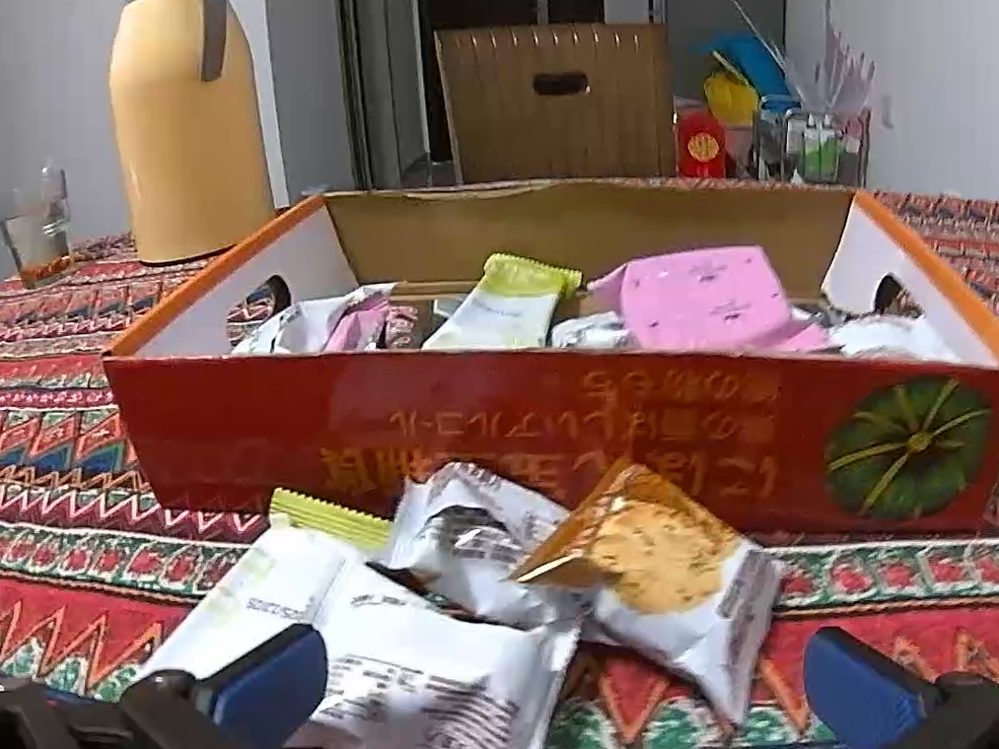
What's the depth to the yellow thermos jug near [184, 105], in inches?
approximately 19.6 in
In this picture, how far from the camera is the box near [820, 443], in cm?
approximately 22.0 cm
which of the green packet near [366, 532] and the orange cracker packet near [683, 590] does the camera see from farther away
the green packet
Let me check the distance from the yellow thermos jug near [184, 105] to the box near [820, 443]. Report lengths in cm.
approximately 56.4 cm
